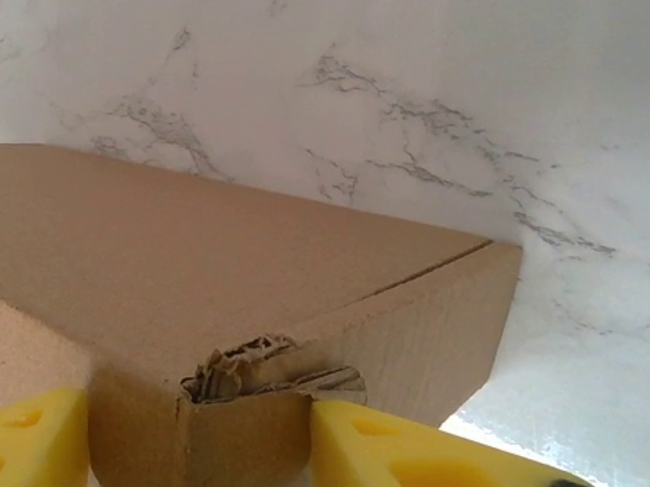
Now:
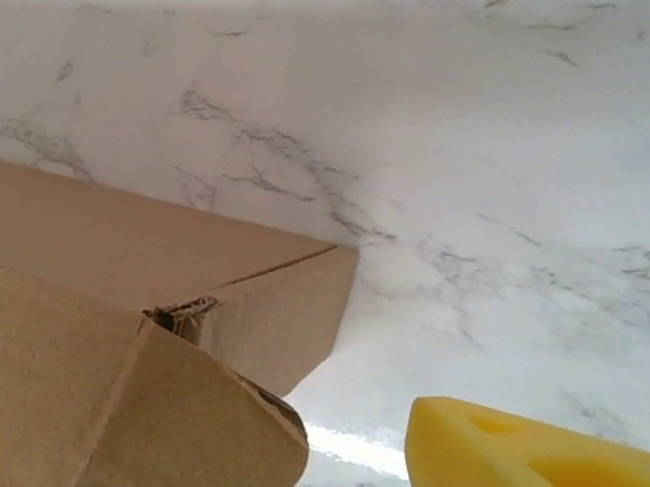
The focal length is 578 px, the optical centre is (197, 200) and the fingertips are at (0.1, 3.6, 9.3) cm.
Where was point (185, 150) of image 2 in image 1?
[319, 131]
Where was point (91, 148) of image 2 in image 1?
[209, 128]
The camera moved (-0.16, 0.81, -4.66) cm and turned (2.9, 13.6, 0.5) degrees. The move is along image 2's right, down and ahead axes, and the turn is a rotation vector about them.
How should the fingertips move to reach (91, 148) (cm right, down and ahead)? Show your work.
Same point in image 1: (209, 128)
Lens distortion: small
With the camera's turn undone = (209, 128) rotated by (-2.9, -13.6, -0.5) degrees = (70, 157)
Shift in x = 70 - 91 = -21 px
Pixels from centre = 70 - 197 = -127 px
Depth = (focal length * move right - pixels from centre * move ahead) / shift = (578 * (-0.16) - (-127) * (-4.66)) / (-21) = (-92.48 - 591.82) / (-21) = -684.3 / (-21) = 32.6 cm
Right of the camera = (x - centre x) * depth / focal length = (91 - 197) * 32.6 / 578 = -6.0 cm
Down from the camera = (y - centre y) * depth / focal length = (148 - 200) * 32.6 / 578 = -2.9 cm
Offset = (right, down, depth) - fingertips = (-6.0, -2.9, 32.6) - (0.1, 3.6, 9.3) = (-6.1, -6.5, 23.3) cm
Between the fingers? no
